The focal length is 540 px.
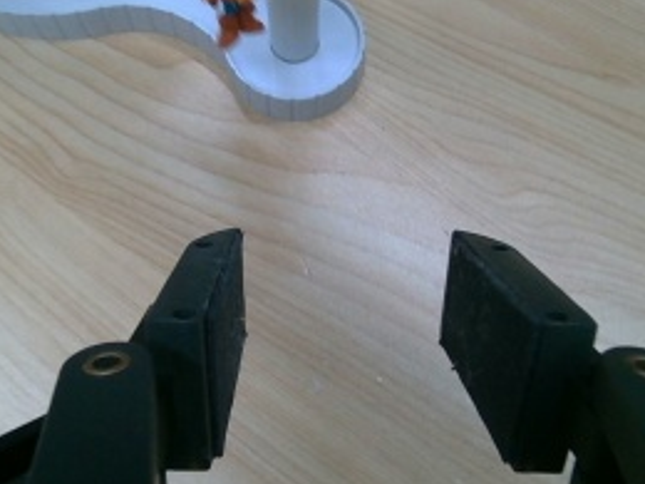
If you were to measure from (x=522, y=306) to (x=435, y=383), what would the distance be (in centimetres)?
12.8

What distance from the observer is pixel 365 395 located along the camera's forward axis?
192 millimetres

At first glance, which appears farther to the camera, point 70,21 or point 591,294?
point 70,21

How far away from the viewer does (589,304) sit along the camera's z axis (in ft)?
0.68

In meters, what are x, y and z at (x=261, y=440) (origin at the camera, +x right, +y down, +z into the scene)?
(-0.021, 0.069, 0.185)

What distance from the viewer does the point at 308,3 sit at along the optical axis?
0.20 metres

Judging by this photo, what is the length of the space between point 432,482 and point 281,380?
6.2cm

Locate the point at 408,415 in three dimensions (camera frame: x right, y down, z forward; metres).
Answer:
(0.030, 0.061, 0.190)

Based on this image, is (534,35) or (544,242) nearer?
(544,242)

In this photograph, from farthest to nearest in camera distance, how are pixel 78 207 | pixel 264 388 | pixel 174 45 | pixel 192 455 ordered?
pixel 174 45 → pixel 78 207 → pixel 264 388 → pixel 192 455

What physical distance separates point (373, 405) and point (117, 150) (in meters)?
0.14

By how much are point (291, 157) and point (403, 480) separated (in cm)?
12.9

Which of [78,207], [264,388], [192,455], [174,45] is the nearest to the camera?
[192,455]

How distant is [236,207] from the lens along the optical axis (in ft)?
0.70

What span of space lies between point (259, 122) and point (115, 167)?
0.204 feet

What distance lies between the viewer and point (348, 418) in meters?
0.19

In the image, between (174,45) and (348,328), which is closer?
(348,328)

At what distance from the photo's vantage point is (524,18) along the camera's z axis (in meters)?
0.25

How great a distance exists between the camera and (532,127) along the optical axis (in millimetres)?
231

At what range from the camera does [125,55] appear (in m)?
0.24

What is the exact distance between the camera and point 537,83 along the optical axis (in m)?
0.24

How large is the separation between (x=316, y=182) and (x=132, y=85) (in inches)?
3.62

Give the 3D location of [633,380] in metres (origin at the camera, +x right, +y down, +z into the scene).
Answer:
(0.037, 0.017, 0.065)
